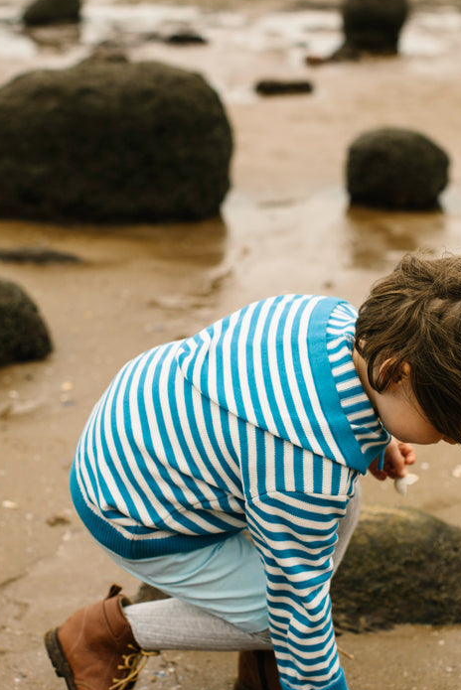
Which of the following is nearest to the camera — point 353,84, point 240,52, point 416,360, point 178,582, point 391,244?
point 416,360

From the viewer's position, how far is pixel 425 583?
267cm

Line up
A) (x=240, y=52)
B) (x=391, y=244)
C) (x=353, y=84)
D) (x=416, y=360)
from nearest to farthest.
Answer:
(x=416, y=360), (x=391, y=244), (x=353, y=84), (x=240, y=52)

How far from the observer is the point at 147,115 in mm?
6314

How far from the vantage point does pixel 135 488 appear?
6.64ft

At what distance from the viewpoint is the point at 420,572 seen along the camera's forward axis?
105 inches

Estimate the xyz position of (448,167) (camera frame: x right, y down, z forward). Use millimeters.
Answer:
(1565, -1274, 6795)

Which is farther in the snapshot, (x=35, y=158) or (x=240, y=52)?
(x=240, y=52)

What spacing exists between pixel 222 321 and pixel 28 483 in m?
1.49

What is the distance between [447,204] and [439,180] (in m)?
0.24

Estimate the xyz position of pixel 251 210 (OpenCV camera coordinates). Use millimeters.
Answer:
(152, -947, 6716)

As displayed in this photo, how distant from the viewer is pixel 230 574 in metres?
2.09

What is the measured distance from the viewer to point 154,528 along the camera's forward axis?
204 centimetres

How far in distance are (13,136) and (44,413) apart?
10.2ft

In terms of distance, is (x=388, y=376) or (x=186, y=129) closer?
(x=388, y=376)

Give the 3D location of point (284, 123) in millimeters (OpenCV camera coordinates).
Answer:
(529, -2156, 9286)

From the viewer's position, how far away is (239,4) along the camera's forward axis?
19368 millimetres

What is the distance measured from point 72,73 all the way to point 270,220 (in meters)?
1.67

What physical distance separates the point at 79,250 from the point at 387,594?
12.0 ft

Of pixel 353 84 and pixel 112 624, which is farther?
pixel 353 84

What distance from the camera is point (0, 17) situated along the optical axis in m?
17.7

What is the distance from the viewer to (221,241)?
20.0 feet

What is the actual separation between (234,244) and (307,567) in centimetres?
435
